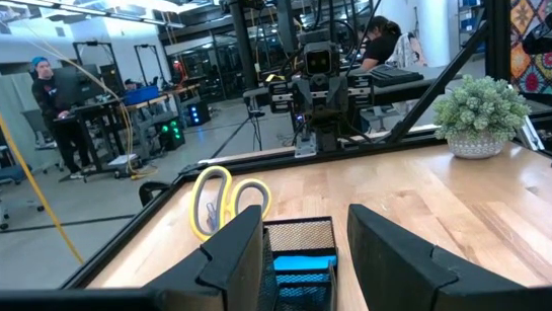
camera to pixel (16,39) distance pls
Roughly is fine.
approx. 198 in
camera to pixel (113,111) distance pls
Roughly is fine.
approx. 178 in
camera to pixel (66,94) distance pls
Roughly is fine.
approx. 157 in
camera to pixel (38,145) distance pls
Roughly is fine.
approx. 200 in
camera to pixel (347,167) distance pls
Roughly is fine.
approx. 27 in
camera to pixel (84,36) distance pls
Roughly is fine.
approx. 202 in
